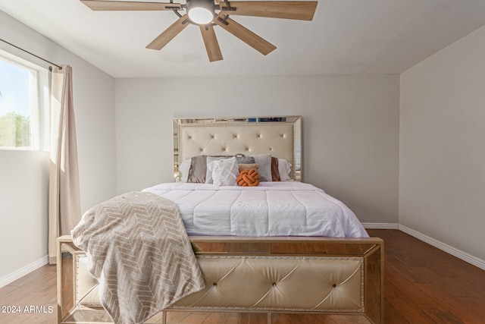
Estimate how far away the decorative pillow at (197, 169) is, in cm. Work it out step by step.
Edges: (199, 155), (196, 183)
Physical size ≈ 34.4 cm
Size in pixels = √((199 − 196)² + (183 − 155)²) = 28 px
Focal length ≈ 240 px
Distance = focal length × physical size / size in pixels = 240 × 34.4 / 28 = 294.9 cm
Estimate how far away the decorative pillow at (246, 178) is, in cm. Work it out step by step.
Edges: (236, 178), (259, 178)
Physical size ≈ 25.2 cm
Size in pixels = 259 − 236 = 23 px
Distance = focal length × physical size / size in pixels = 240 × 25.2 / 23 = 263.0 cm
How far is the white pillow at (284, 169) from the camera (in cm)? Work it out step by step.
Edges: (284, 159), (285, 181)
Physical size ≈ 30.0 cm
Size in pixels = √((285 − 284)² + (181 − 159)²) = 22 px
Distance = focal length × physical size / size in pixels = 240 × 30.0 / 22 = 327.3 cm
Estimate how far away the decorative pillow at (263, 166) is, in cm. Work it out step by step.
Edges: (262, 154), (262, 181)
Physical size ≈ 35.2 cm
Size in pixels = 181 − 154 = 27 px
Distance = focal length × physical size / size in pixels = 240 × 35.2 / 27 = 312.9 cm
